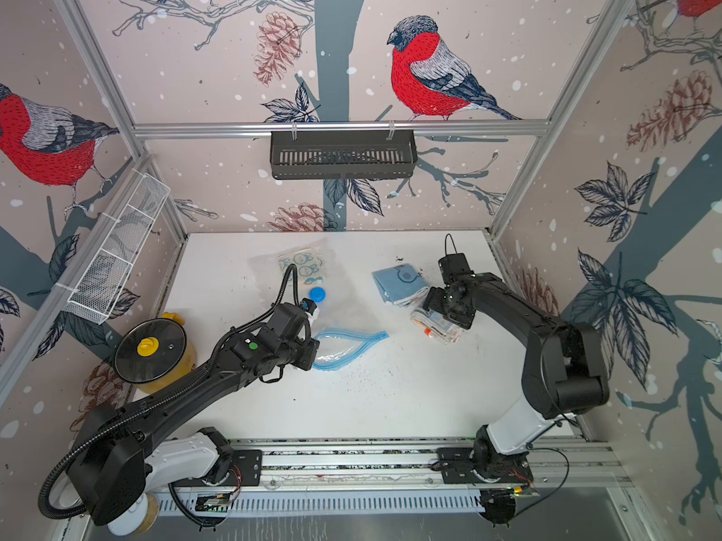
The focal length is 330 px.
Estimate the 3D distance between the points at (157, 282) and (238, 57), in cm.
75.9
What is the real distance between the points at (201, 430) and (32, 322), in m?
0.371
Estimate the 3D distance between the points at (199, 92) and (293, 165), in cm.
31.2
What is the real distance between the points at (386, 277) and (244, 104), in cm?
67.2
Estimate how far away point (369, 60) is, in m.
0.842
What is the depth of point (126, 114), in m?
0.897
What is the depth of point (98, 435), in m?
0.396
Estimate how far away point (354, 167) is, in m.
1.064
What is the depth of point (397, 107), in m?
0.932
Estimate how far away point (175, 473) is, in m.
0.543
